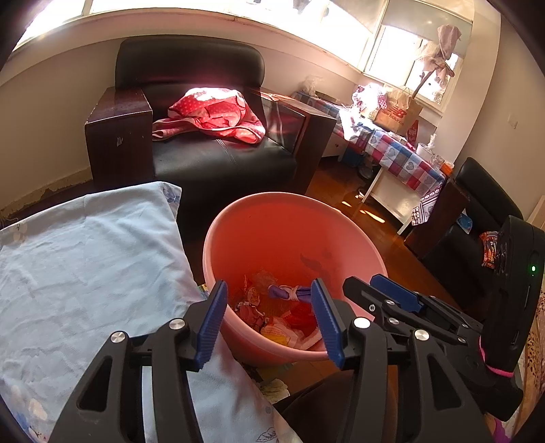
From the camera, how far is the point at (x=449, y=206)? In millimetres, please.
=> ~879 mm
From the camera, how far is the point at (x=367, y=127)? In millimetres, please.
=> ~1165 mm
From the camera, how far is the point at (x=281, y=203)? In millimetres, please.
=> ~300 mm
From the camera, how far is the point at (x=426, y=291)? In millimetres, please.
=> ~953 mm
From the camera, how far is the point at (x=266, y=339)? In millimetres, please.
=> ~148 mm
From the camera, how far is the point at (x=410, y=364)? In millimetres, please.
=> ~54 mm
